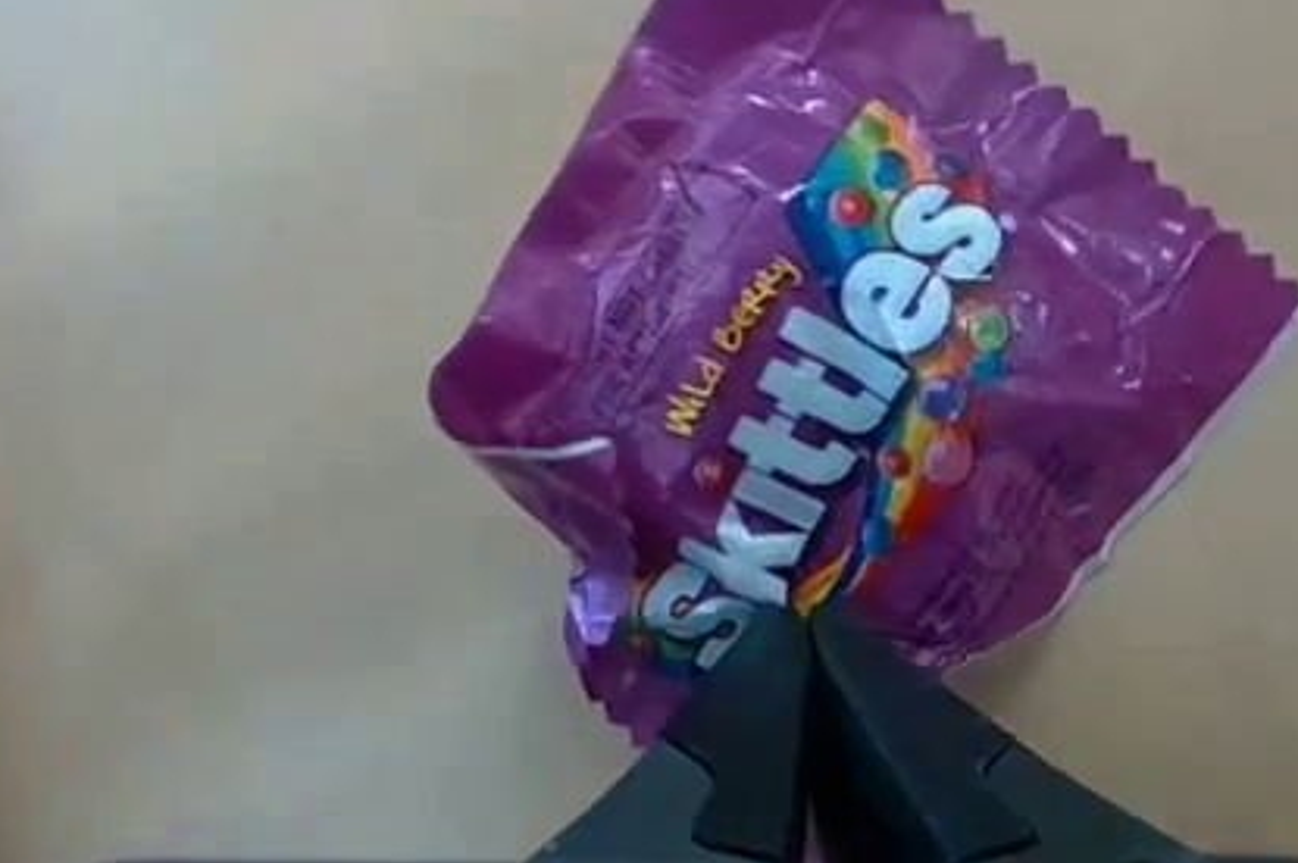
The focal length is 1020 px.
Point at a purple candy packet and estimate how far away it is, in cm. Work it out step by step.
Pixel: (852, 358)
Edge pixels: (573, 653), (1037, 76)
Size in the image = √((1037 − 573)² + (653 − 76)²) = 740 px
Real size ≈ 7.3 cm
Depth = focal length × real size ÷ size in the image = 1020 × 7.3 ÷ 740 = 10.1 cm
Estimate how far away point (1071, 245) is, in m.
0.094
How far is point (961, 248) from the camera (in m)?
0.094
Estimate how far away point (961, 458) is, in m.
0.096
